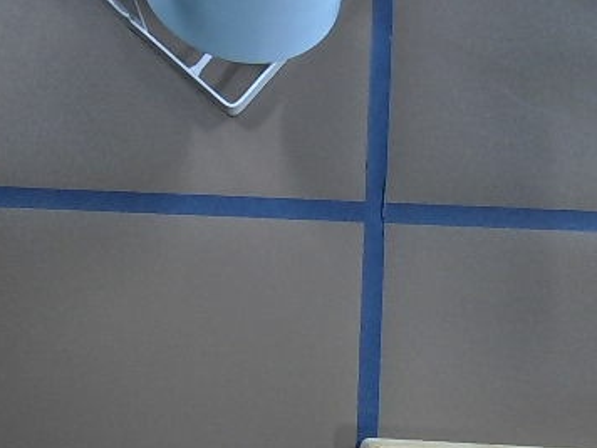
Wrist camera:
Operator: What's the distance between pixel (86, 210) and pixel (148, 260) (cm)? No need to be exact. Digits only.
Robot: 4
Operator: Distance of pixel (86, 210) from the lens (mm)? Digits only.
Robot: 364
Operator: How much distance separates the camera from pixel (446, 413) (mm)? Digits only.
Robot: 360
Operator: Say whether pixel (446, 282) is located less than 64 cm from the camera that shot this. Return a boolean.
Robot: true
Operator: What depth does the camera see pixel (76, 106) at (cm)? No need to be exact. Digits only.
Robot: 37
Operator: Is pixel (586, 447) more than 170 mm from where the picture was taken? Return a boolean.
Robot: true
